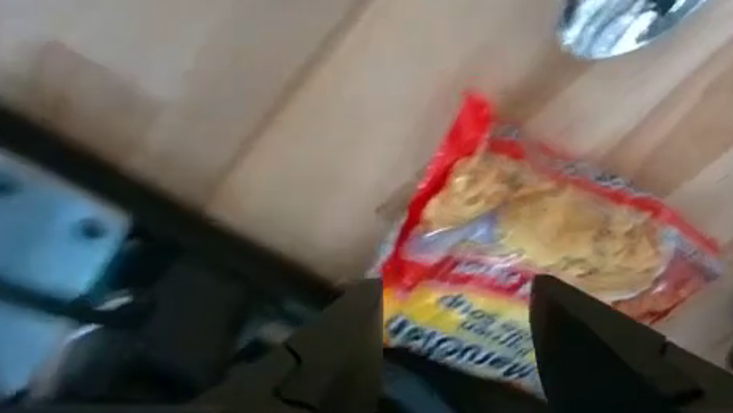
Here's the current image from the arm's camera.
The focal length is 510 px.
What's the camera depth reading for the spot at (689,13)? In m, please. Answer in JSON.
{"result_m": 0.156}
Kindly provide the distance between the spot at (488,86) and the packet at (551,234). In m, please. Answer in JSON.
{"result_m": 0.056}
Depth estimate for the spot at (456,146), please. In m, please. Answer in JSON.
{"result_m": 0.164}
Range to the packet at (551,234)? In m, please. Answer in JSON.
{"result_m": 0.174}
